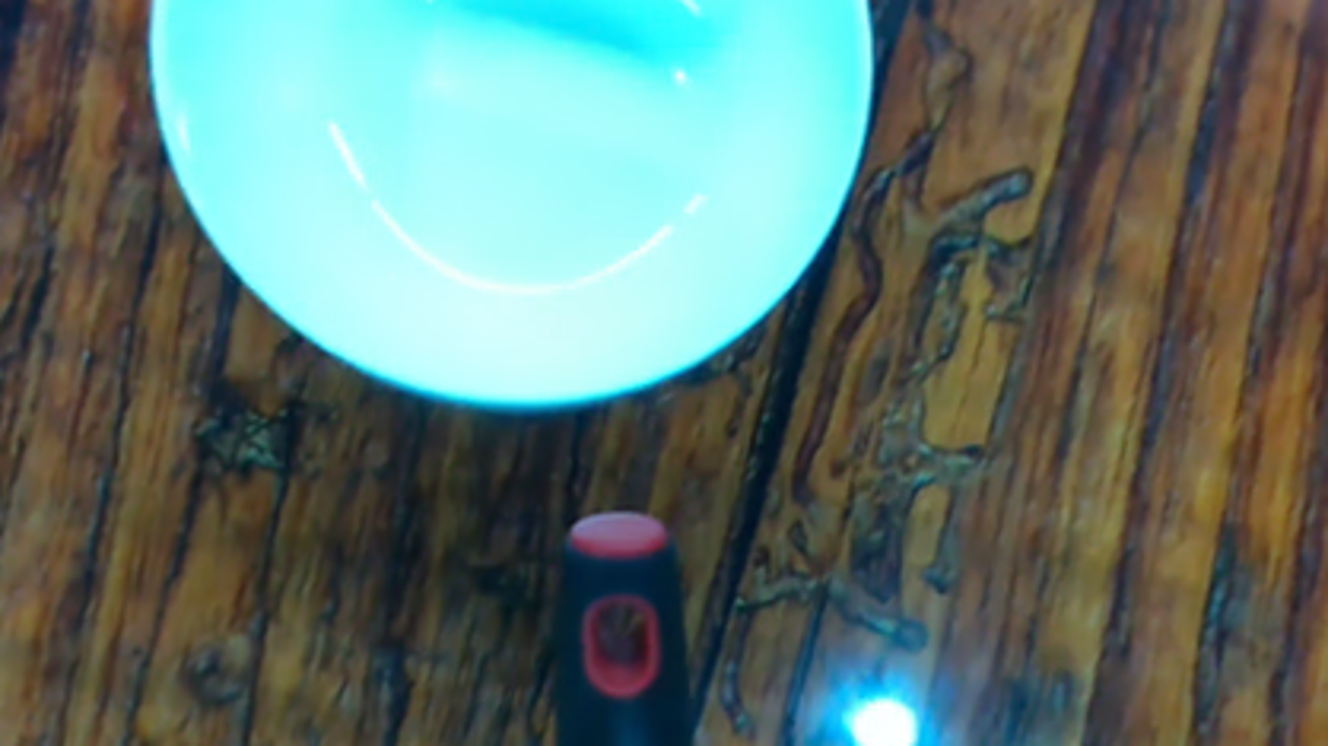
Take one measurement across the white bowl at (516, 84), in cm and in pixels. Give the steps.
Physical span ~ 15.0 cm
Edges: (166, 144), (859, 144)
Apparent span = 859 - 166 = 693 px
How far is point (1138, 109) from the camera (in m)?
0.40
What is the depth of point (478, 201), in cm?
37.2
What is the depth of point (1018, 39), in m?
0.40
